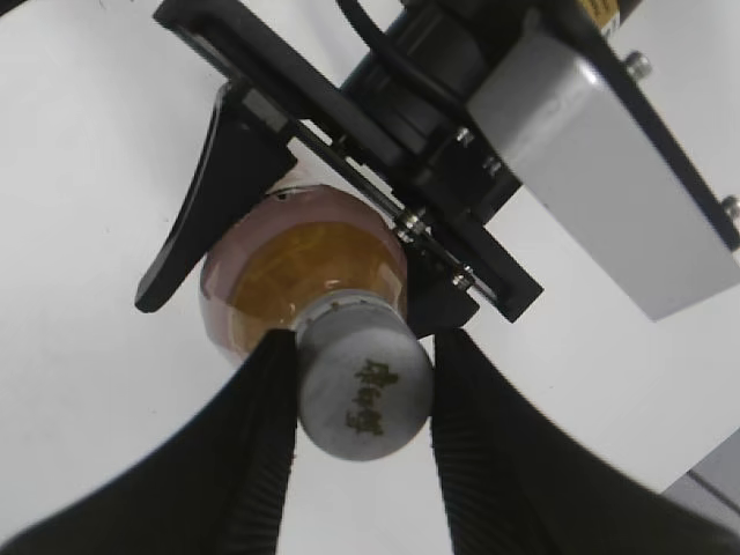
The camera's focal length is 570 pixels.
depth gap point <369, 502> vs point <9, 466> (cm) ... 8.6
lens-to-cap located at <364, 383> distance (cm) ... 11.3
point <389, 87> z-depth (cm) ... 16.2
